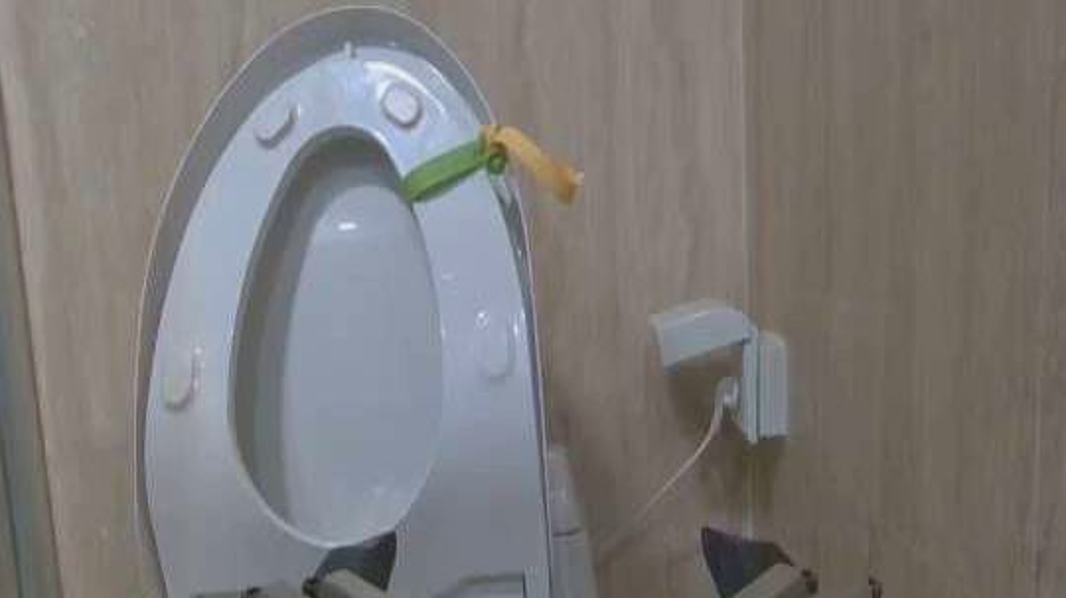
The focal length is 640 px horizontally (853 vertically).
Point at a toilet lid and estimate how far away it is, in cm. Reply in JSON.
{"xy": [338, 370], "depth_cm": 64.9}
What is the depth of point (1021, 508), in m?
0.400
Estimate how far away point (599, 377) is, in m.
0.915
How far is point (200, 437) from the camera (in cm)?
58.3
